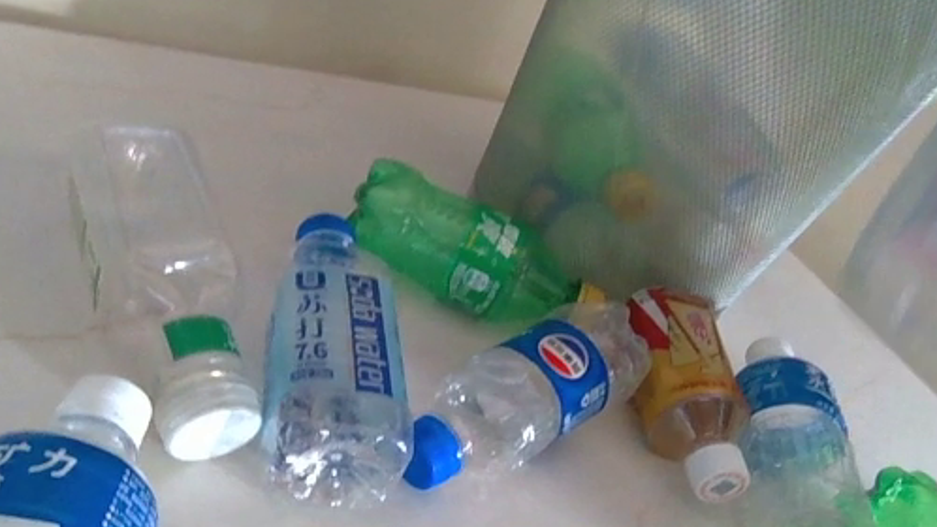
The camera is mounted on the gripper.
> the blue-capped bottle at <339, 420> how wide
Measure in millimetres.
55
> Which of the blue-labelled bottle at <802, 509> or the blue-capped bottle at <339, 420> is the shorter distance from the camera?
blue-capped bottle
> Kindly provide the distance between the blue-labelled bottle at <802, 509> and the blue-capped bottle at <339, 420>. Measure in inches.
9.9
